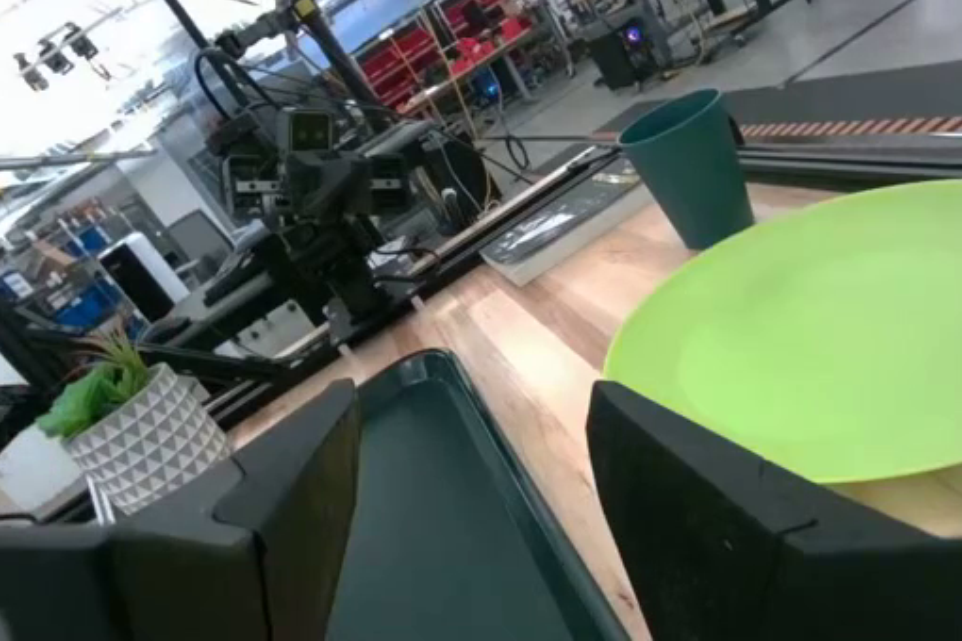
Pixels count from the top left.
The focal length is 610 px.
Input: A vertical line starts at the photo's centre and slides sideways. To cross the cup at pixel 691,161 before reaching a side edge, which way should it slide, right or left?
Output: Right
Input: Going by the picture, should the plate at pixel 836,330 be shifted right or left to make it less off-centre?
Output: Left
Input: Would shoving the cup at pixel 691,161 rightward bring it closer to the middle of the picture?
Output: No
Input: To fix the centring error on the plate at pixel 836,330, should the camera be rotated left or right?
Output: Right
